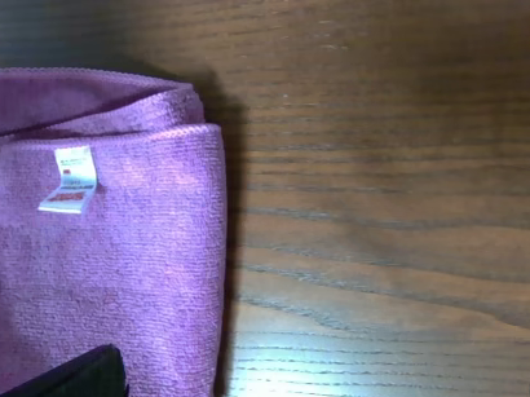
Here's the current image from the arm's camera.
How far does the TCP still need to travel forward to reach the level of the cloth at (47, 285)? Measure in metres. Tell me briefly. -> To be level with the cloth at (47, 285), the gripper must still advance 0.108 metres.
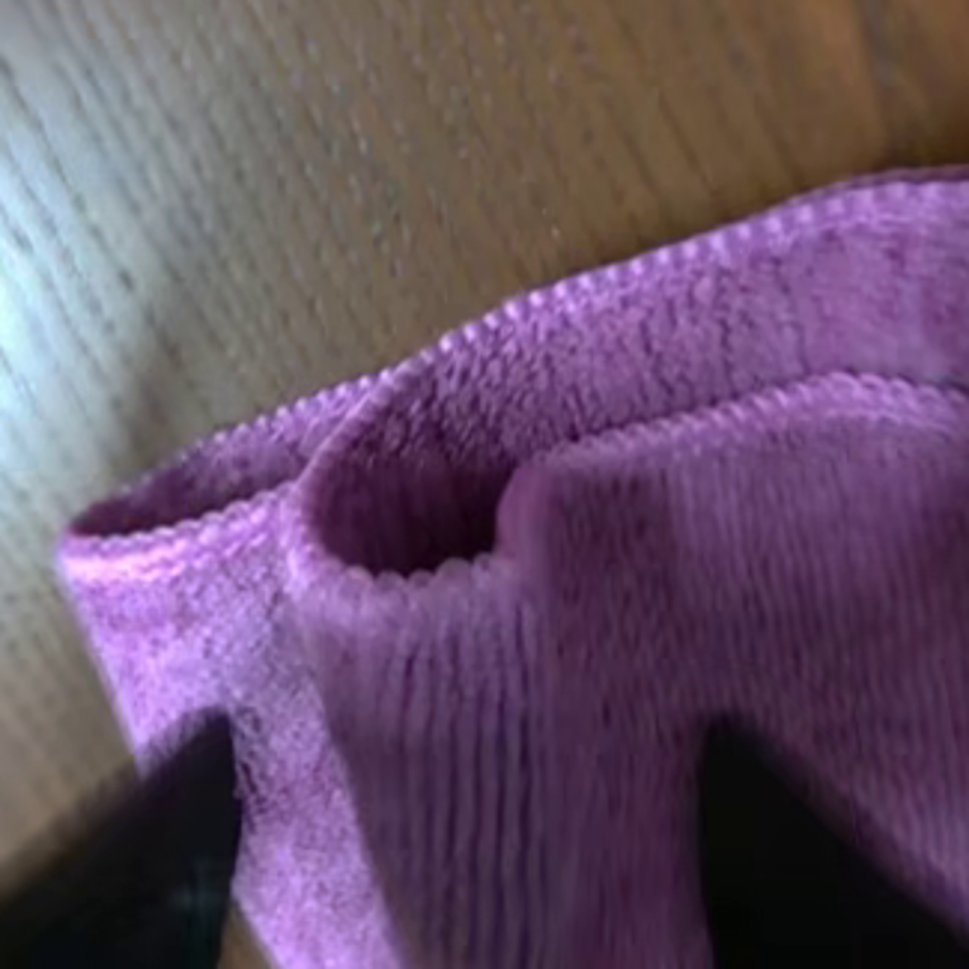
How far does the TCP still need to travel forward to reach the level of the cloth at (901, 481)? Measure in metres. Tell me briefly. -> To be level with the cloth at (901, 481), the gripper must still advance 0.044 metres.
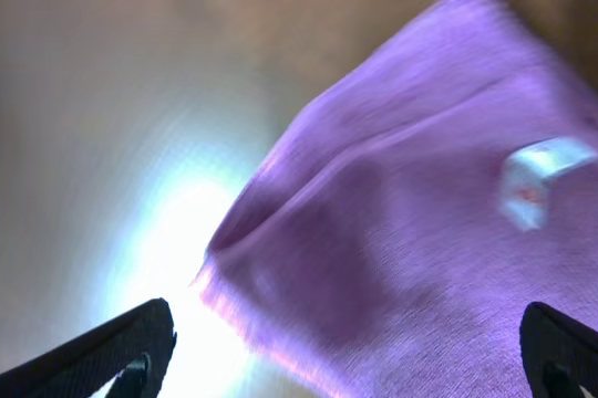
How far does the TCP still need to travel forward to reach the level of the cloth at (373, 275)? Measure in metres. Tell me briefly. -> To be level with the cloth at (373, 275), the gripper must still advance 0.056 metres.
